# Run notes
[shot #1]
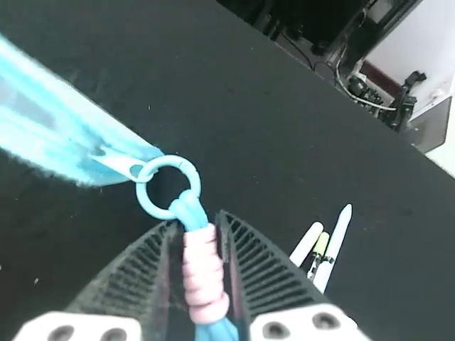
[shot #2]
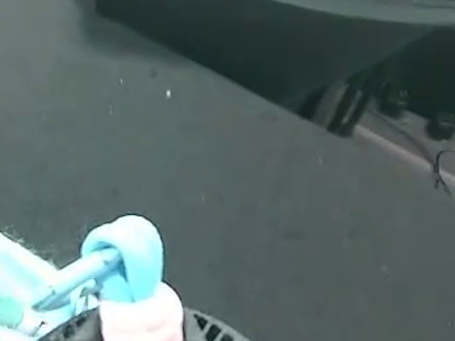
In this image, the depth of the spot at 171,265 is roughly 15.0 inches.
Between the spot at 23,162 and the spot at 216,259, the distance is 6.0 inches.
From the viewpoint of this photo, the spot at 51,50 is 19.5 inches away.
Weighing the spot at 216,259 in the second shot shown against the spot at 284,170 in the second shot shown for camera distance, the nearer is the spot at 216,259 in the second shot shown.
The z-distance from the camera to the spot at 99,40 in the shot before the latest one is 13.3 inches.
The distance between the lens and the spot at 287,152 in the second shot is 18.5 inches.
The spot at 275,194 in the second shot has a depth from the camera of 17.3 inches.
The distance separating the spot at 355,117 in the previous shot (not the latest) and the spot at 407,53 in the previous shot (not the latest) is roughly 40.0 inches.
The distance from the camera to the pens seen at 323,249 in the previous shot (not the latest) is 12.8 inches.
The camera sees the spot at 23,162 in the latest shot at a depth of 16.1 inches.
